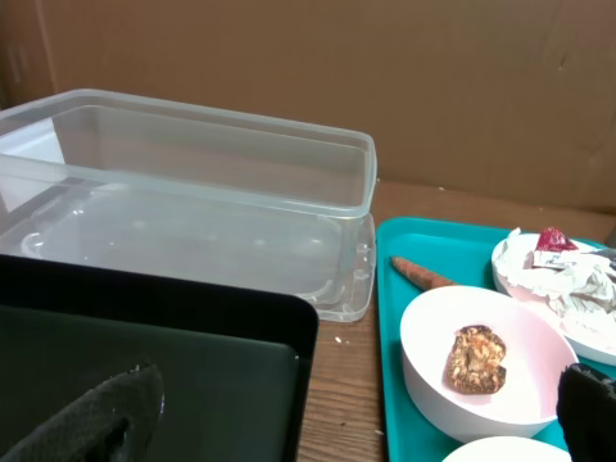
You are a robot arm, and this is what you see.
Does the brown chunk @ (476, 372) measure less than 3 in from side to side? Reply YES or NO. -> YES
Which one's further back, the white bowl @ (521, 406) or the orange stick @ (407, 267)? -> The orange stick
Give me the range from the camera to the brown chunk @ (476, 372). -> 28.9 cm
